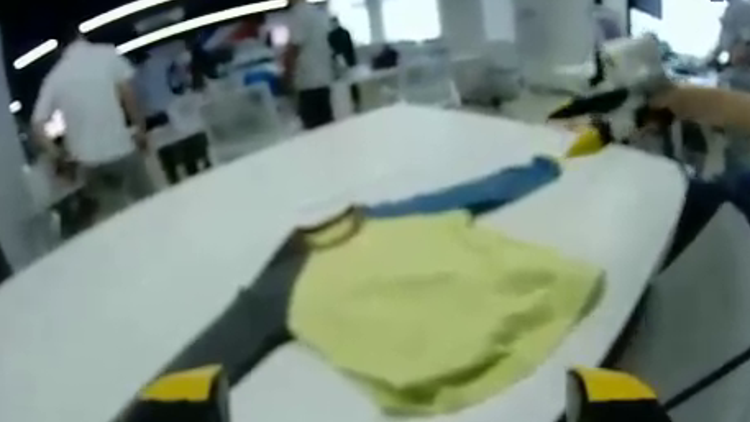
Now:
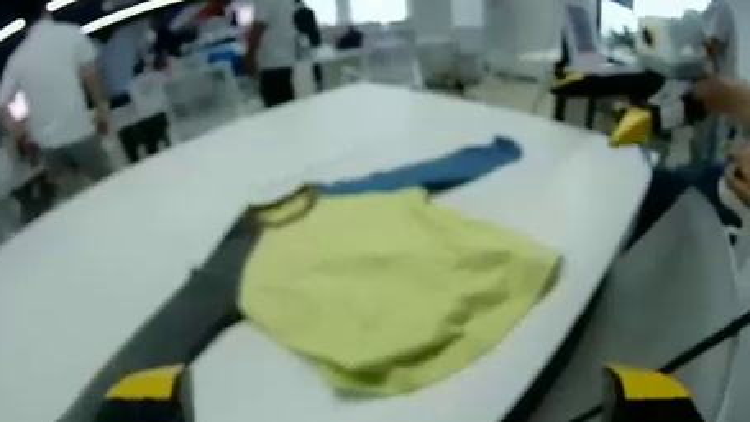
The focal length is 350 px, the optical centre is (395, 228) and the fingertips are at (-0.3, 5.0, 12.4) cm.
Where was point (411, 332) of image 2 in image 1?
[457, 352]
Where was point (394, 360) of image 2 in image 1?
[442, 379]
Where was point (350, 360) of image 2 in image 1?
[398, 379]
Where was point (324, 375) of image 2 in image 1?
[372, 394]
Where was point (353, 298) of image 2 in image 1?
[400, 318]
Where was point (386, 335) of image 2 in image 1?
[433, 355]
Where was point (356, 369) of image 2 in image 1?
[404, 388]
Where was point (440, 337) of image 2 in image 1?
[486, 356]
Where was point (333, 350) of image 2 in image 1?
[382, 370]
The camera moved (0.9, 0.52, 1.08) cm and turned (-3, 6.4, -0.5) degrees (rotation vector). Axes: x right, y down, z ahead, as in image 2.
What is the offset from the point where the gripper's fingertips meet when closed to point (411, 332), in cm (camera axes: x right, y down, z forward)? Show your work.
Same point in image 1: (457, 352)
Lens distortion: small
Without the rotation = (457, 352) rotated by (3, -6.4, 0.5) degrees = (416, 331)
Parallax in x = 416 - 411 = 5 px, too small to triangulate
Estimated depth: about 33.4 cm
Right of the camera: about 1.5 cm
Down from the camera: about 10.2 cm
Offset = (right, down, depth) - fingertips = (1.5, 10.2, 33.4) - (-0.3, 5.0, 12.4) = (1.8, 5.2, 21.0) cm
Between the fingers? no
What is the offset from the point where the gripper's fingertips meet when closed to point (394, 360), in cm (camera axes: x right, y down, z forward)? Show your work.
Same point in image 1: (442, 379)
Lens distortion: small
Without the rotation = (442, 379) rotated by (3, -6.4, 0.5) degrees = (401, 357)
Parallax in x = 401 - 394 = 7 px, too small to triangulate
Estimated depth: about 30.8 cm
Right of the camera: about -0.1 cm
Down from the camera: about 12.2 cm
Offset = (right, down, depth) - fingertips = (-0.1, 12.2, 30.8) - (-0.3, 5.0, 12.4) = (0.2, 7.2, 18.4) cm
Between the fingers? no
